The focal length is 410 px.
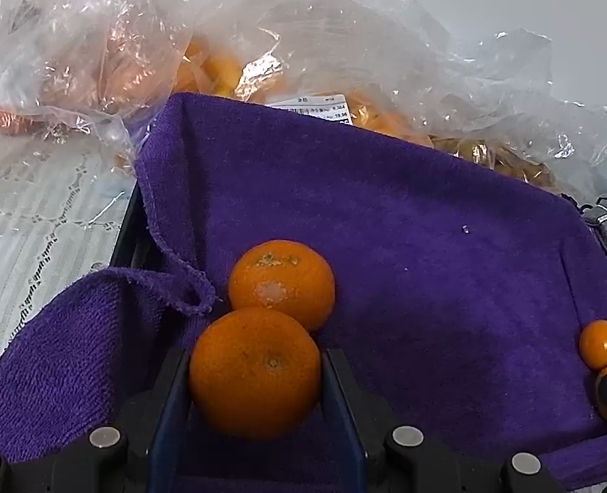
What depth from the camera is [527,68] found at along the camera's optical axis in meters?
0.28

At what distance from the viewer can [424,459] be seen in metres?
0.07

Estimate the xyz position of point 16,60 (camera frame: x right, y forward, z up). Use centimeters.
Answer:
(-16.9, 18.3, 11.6)

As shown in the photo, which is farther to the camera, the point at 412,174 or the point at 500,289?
the point at 412,174

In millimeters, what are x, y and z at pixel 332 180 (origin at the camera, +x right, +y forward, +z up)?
(18, 248, 40)

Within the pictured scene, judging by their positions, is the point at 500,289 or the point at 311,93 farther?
the point at 311,93

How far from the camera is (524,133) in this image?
0.987ft

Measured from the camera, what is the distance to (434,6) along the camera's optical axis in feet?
1.00

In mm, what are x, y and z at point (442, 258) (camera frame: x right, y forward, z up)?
(84, 237, -7)

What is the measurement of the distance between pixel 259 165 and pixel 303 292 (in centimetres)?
10.7

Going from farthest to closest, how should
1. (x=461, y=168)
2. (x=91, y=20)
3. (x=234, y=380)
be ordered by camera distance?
(x=461, y=168)
(x=91, y=20)
(x=234, y=380)

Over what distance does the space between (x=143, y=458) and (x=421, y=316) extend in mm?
160

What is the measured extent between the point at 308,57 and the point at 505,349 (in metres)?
0.22

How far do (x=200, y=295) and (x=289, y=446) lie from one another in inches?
2.54

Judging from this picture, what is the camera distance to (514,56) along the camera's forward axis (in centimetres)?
27.2

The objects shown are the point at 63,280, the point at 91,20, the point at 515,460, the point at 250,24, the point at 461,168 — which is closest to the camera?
the point at 515,460

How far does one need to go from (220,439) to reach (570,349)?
22.4 centimetres

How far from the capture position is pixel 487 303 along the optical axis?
0.729 feet

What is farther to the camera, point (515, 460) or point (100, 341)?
point (100, 341)

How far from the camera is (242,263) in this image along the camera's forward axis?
154 mm

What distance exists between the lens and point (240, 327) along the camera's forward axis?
0.349 feet

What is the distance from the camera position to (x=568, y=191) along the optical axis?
0.37 meters

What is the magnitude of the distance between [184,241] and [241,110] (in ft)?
0.33
